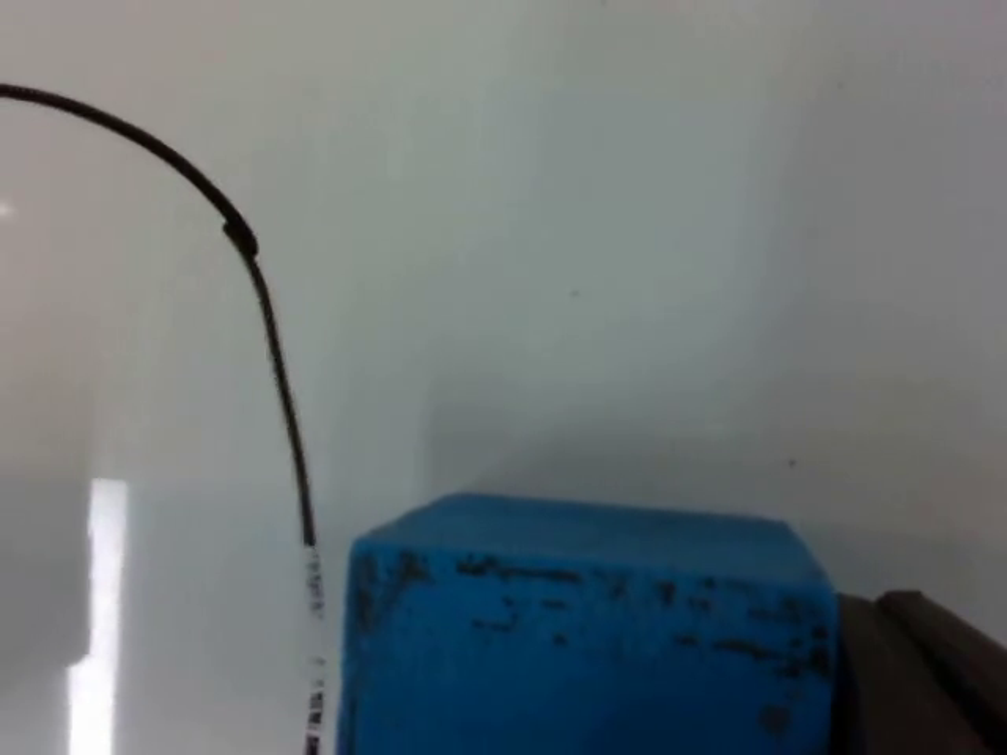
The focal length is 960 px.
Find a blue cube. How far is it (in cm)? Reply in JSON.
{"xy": [582, 631], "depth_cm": 9.6}
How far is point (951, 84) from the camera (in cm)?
13.9
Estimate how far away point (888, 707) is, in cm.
9.0
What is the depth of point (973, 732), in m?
0.086
